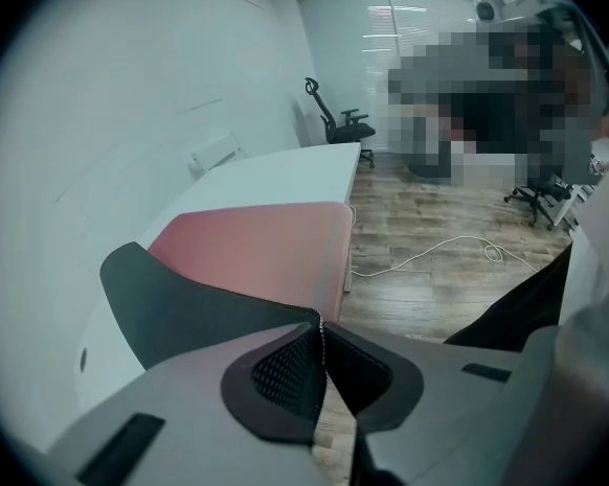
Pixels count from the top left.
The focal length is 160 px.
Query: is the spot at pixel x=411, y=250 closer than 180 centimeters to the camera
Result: yes
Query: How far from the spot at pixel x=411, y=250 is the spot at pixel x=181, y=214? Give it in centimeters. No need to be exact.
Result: 116 centimeters
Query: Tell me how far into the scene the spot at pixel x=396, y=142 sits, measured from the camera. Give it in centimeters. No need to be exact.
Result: 180 centimeters
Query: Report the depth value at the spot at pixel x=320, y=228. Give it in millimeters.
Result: 184 millimeters
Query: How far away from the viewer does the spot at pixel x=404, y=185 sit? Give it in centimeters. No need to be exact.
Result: 136 centimeters
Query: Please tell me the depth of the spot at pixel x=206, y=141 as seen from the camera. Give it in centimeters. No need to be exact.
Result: 70 centimeters
